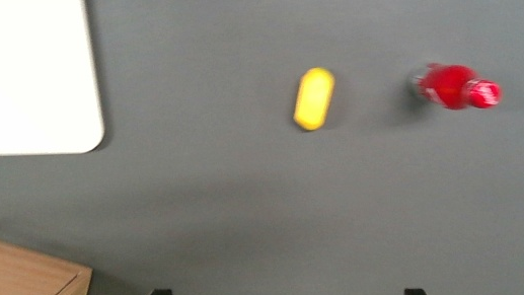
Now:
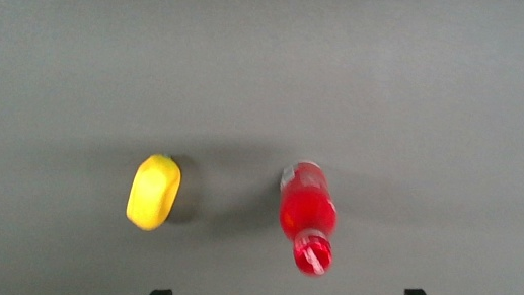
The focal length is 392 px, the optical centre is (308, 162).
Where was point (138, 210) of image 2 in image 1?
[307, 110]
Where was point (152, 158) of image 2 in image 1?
[312, 70]
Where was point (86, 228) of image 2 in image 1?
[257, 139]
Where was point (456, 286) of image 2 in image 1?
out of view
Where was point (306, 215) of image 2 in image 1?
[460, 79]
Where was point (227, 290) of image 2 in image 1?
[370, 181]
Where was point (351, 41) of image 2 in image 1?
out of view
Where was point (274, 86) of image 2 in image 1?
[399, 3]
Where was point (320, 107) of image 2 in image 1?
[437, 16]
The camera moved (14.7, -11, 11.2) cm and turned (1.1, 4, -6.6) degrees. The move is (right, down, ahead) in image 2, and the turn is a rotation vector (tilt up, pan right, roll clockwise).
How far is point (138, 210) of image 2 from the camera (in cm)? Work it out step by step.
Same point in image 1: (307, 110)
Lens distortion: small
With the camera's turn undone = (307, 110) rotated by (-1.1, -4, 6.6) degrees = (285, 116)
Shift in x = 285 - 138 = 147 px
Pixels from centre = 285 - 308 = -23 px
Depth = (focal length * move right - pixels from centre * move ahead) / shift = (392 * 14.7 - (-23) * 11.2) / 147 = (5762.4 - (-257.6)) / 147 = 6020 / 147 = 41.0 cm
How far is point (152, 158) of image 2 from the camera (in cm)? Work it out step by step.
Same point in image 1: (312, 70)
Lens distortion: small
With the camera's turn undone = (312, 70) rotated by (-1.1, -4, 6.6) degrees = (295, 77)
Shift in x = 295 - 152 = 143 px
Pixels from centre = 295 - 308 = -13 px
Depth = (focal length * move right - pixels from centre * move ahead) / shift = (392 * 14.7 - (-13) * 11.2) / 143 = (5762.4 - (-145.6)) / 143 = 5908 / 143 = 41.3 cm
